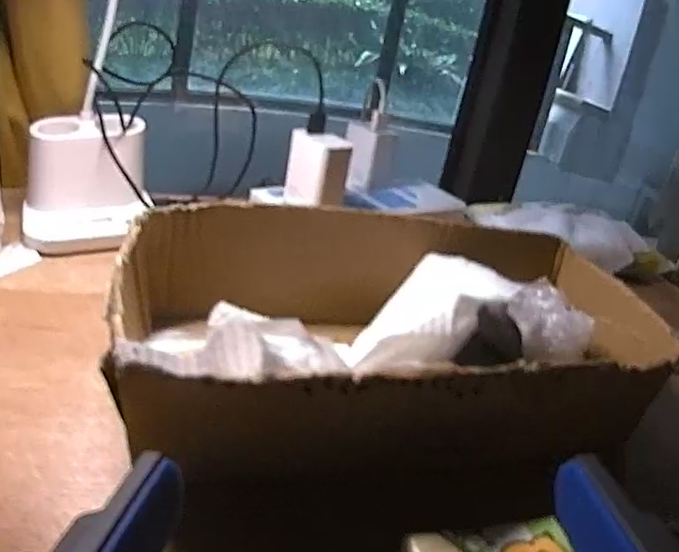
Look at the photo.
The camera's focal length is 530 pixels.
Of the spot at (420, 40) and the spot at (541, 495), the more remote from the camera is the spot at (420, 40).
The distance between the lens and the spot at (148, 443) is 0.173 metres.
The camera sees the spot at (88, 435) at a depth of 0.204 metres.
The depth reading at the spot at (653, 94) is 1.878 metres.
